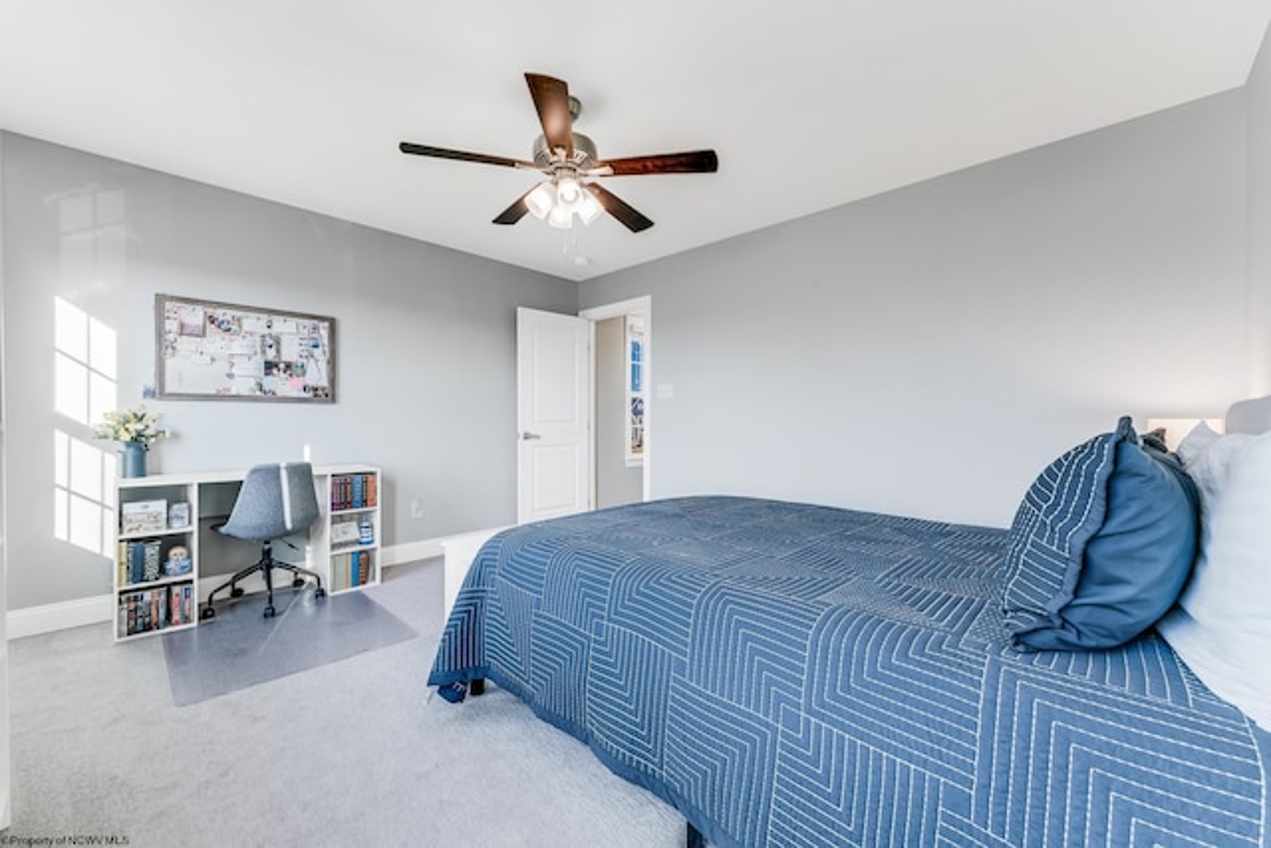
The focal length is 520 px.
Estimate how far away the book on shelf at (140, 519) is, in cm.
259.6
